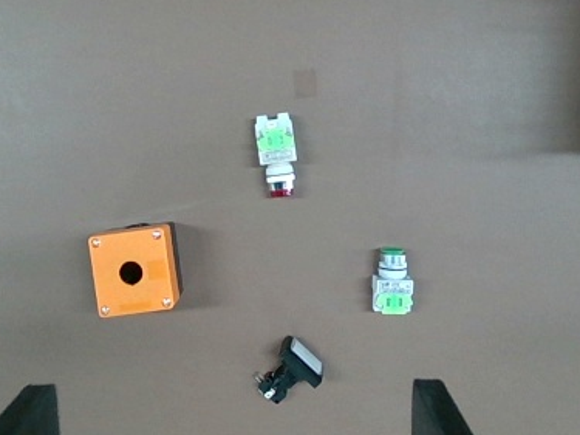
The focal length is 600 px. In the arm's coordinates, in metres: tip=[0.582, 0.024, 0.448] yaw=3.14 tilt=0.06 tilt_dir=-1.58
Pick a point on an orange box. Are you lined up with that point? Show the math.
Orange box: pixel (133, 259)
Where the gripper would land: (268, 216)
Gap right in the image ≈ -0.124 m
Gap up in the image ≈ -0.031 m
Image right, in the arm's axes = (cos(yaw), sin(yaw)) = (cos(3.14), sin(3.14)) = (-1.000, 0.002)
Image up, in the arm's axes = (-sin(yaw), cos(yaw)) = (-0.002, -1.000)
Move = gap right · image right + gap up · image up = -0.124 · (-1.000, 0.002) + (-0.031) · (-0.002, -1.000) = (0.124, 0.031) m
Target = tip + move = (0.582, 0.024) + (0.124, 0.031) = (0.706, 0.055) m
Length of the move = √(0.124² + 0.031²) = 0.128 m
Lined up (within 0.02 m)? 0.128 ≥ 0.02, so no
